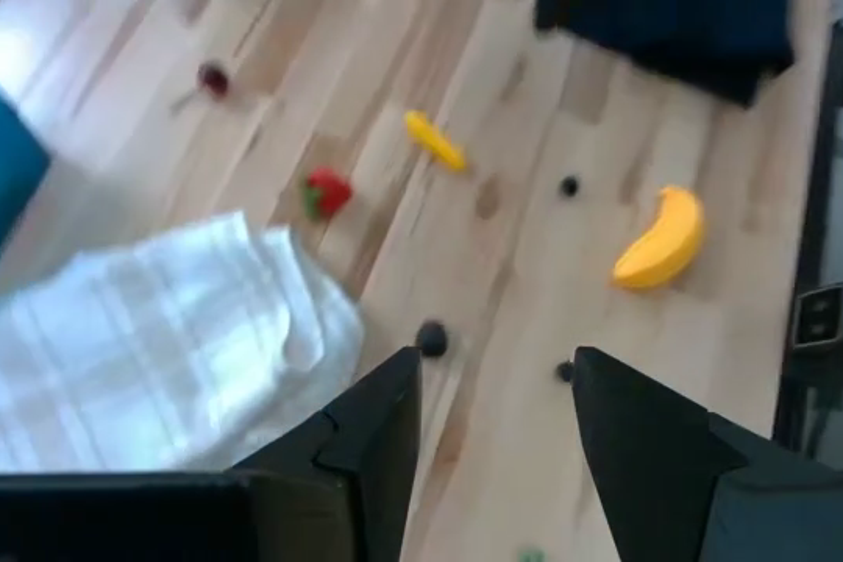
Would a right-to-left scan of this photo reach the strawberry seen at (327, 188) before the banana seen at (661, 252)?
no
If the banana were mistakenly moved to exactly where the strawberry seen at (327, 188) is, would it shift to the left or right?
left
